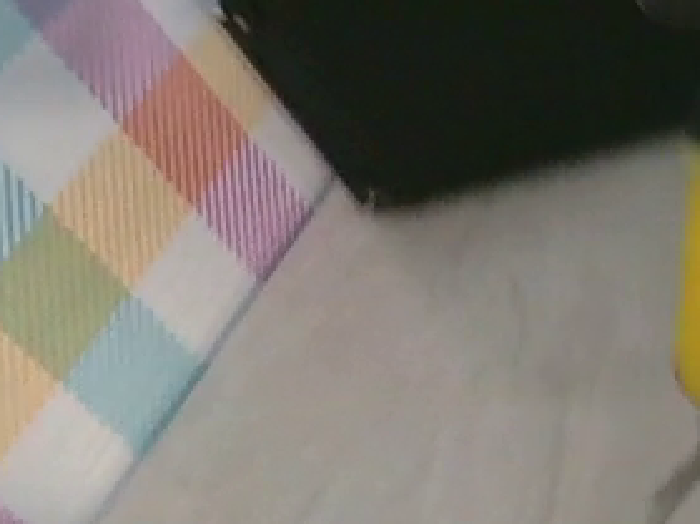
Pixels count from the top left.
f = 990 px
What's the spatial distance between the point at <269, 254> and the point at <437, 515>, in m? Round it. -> Approx. 0.36 m
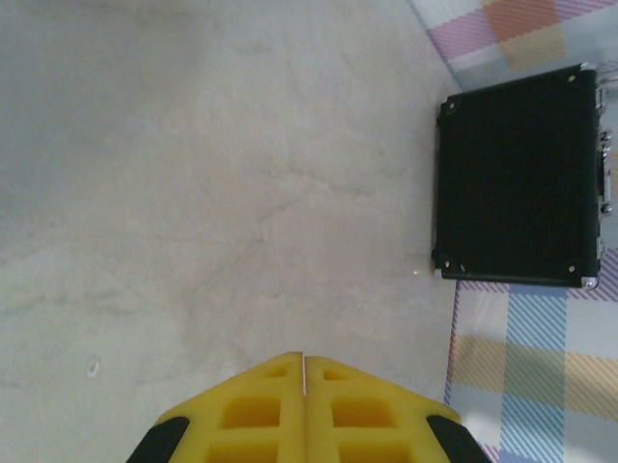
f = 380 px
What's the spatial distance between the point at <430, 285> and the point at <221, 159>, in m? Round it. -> Approx. 0.43 m
